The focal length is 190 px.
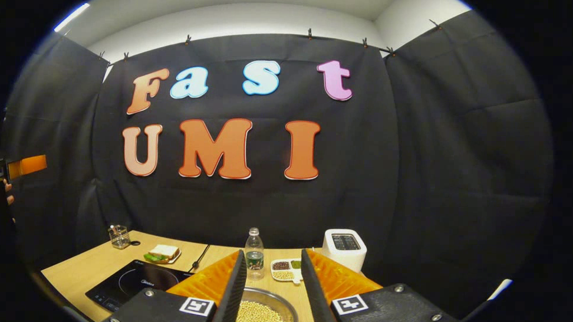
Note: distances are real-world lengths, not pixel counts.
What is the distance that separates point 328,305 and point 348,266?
55.0 cm

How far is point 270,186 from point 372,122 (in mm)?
689

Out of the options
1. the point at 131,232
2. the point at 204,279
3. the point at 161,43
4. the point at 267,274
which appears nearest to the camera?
the point at 204,279

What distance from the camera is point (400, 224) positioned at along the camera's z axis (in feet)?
2.80

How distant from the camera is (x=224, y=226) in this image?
2.912 feet

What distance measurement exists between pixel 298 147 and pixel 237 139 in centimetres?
30.5

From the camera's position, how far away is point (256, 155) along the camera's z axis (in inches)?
36.10

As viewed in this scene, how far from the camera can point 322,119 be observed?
0.96 meters

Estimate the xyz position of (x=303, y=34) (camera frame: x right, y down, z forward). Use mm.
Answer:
(145, -997, 1029)

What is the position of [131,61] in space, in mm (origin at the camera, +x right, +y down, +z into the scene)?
(-1130, -887, 853)

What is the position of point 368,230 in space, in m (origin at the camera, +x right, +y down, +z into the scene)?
(0.465, 0.429, 0.921)

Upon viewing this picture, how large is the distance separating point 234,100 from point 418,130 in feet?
3.29

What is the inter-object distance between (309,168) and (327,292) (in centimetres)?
87.5

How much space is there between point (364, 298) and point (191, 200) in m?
0.98

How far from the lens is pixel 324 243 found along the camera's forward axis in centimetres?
63.2

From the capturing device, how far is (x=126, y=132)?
0.80m

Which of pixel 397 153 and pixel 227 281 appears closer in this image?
pixel 227 281

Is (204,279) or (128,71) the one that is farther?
(128,71)

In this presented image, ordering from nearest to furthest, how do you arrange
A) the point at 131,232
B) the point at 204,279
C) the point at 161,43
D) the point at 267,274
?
the point at 204,279, the point at 267,274, the point at 131,232, the point at 161,43

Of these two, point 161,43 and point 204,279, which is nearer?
point 204,279

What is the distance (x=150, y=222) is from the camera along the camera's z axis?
82.9 centimetres

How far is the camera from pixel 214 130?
0.90 metres

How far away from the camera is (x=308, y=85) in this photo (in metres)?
0.96
